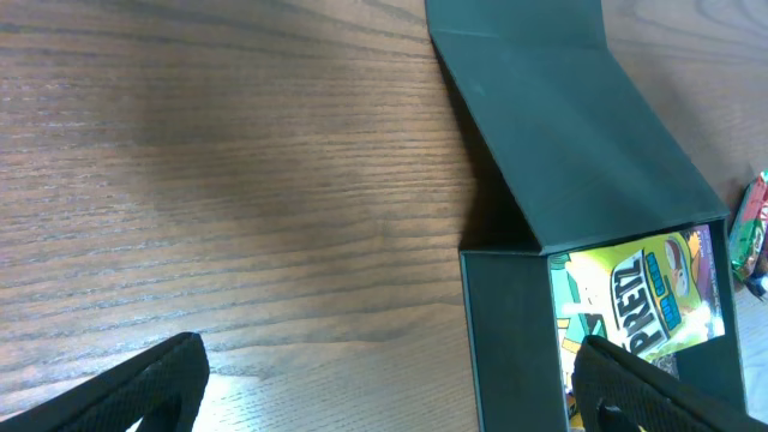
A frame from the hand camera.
Depth to the box near (609, 187), please. [mm]
Answer: 259 mm
sideways offset the box near (609, 187) vs gripper
[mm]
Answer: 148 mm to the right
